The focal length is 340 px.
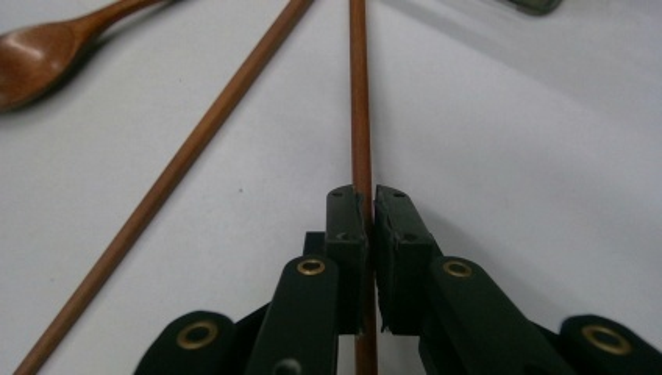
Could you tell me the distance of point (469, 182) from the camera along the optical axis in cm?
12.7

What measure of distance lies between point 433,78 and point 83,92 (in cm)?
16.0

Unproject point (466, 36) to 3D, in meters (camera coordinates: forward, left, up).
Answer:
(0.150, -0.060, 0.067)

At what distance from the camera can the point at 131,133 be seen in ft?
0.482

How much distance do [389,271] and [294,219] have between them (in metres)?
0.057

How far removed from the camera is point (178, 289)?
0.121 meters

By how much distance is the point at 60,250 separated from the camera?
0.130 meters

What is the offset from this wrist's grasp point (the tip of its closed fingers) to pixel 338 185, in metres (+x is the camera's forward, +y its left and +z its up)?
(0.017, 0.006, 0.008)

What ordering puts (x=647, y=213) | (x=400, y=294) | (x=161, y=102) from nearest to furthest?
(x=400, y=294) < (x=647, y=213) < (x=161, y=102)

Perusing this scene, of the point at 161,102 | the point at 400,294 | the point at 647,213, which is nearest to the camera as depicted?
the point at 400,294

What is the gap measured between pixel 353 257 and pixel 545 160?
9.6 centimetres

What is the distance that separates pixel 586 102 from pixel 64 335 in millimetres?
213

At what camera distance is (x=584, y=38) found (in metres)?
0.145

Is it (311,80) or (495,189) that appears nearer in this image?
(495,189)

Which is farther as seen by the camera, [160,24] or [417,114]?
[160,24]

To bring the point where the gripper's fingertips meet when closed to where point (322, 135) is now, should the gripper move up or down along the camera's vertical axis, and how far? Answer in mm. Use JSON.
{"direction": "up", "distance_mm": 28}

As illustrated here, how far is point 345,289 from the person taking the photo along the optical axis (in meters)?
0.074

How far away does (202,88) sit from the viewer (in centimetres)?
15.2

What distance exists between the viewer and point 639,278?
0.109 meters

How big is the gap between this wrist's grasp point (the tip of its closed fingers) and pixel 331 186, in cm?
2.0

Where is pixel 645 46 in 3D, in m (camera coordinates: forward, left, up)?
(0.141, -0.131, 0.059)

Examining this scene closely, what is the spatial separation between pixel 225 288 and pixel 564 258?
0.381ft

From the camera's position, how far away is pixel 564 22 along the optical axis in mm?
149

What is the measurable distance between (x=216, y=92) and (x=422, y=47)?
94 millimetres

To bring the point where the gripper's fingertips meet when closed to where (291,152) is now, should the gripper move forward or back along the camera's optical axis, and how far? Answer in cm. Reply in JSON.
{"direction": "forward", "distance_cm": 2.5}

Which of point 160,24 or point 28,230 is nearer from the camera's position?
point 28,230

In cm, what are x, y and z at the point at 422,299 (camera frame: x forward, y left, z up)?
(7.3, -2.0, -2.4)
